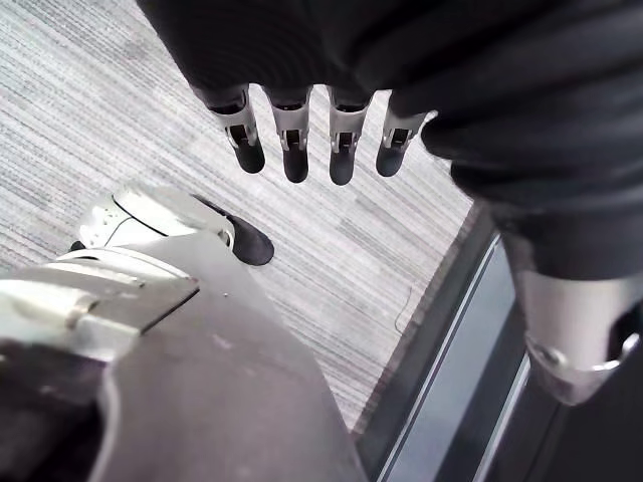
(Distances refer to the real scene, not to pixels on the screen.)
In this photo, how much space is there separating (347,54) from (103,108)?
59.5 cm

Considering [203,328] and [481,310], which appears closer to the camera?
[203,328]

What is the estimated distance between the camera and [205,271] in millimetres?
163

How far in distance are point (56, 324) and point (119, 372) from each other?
21mm

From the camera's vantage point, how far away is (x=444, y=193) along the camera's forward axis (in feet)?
2.232

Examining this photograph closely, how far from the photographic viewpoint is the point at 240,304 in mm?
141

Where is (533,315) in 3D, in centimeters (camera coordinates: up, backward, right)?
(-1.8, -8.3, 5.5)

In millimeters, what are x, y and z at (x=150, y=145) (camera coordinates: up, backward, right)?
(175, -511, -300)

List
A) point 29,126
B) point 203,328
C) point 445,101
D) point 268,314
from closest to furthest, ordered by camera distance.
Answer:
point 445,101 → point 203,328 → point 268,314 → point 29,126

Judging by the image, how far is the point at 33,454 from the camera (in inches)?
2.10

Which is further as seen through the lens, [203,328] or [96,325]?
[203,328]

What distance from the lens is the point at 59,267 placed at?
0.102 metres

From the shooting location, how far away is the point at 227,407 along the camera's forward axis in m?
0.080

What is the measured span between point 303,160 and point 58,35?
0.601 metres

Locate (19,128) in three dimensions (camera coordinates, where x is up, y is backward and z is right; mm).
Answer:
(189, -468, -481)

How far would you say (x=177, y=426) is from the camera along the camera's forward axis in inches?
2.66

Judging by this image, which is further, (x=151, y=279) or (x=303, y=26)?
(x=151, y=279)

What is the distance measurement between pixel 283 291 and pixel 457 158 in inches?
21.05

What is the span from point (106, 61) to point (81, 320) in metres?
0.610

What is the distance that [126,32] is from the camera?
50.2 centimetres

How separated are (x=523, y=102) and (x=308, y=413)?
0.103 metres

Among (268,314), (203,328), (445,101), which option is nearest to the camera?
(445,101)

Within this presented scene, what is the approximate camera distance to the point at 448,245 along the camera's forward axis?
0.686 metres
